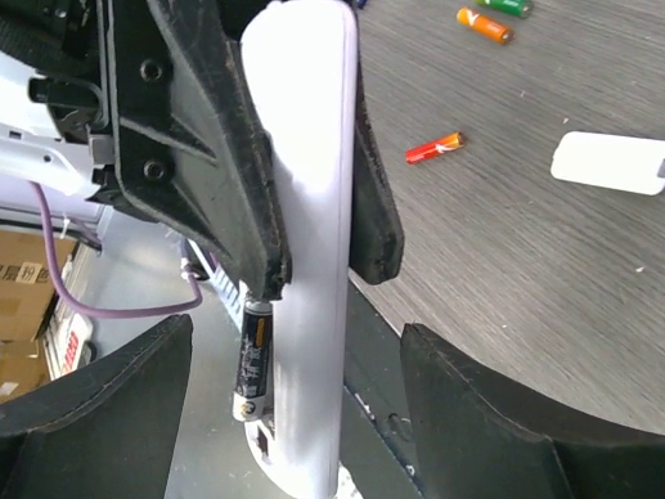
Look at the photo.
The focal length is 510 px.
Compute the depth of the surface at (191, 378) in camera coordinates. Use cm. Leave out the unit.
53.6
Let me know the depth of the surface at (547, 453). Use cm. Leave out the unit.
6.1
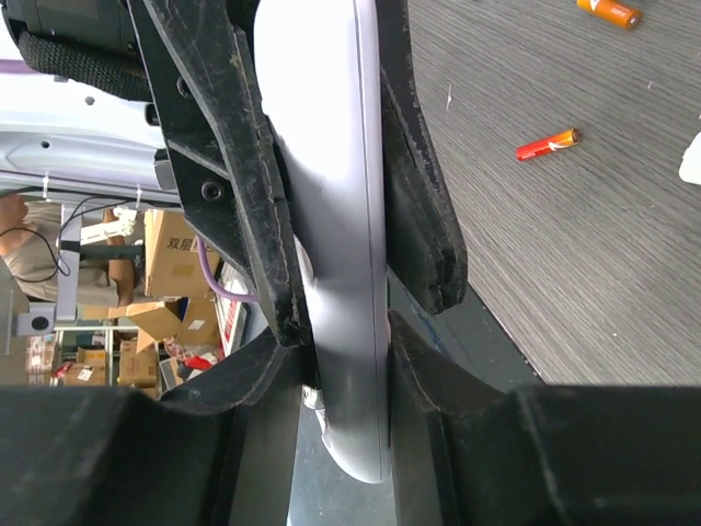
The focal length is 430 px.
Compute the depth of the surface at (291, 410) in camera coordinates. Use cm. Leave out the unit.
10.5
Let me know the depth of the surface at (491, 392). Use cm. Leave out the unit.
7.5
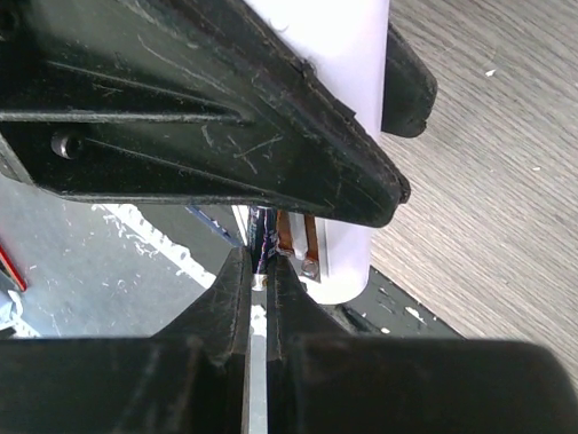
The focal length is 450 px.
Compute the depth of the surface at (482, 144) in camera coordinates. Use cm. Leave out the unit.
21.0
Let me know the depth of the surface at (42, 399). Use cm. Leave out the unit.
3.1
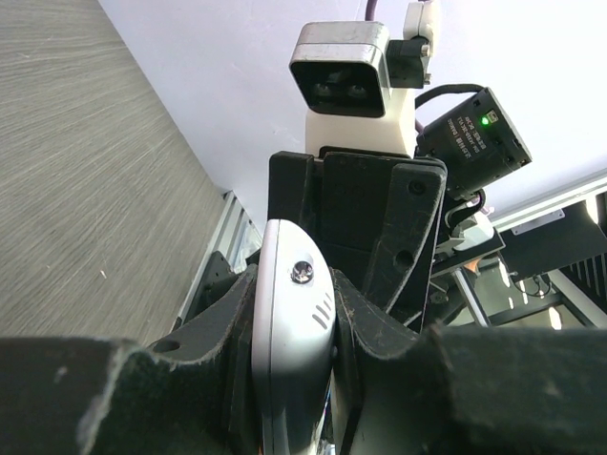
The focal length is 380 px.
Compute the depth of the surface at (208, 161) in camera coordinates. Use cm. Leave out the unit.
68.8
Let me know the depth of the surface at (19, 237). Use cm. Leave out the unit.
27.4
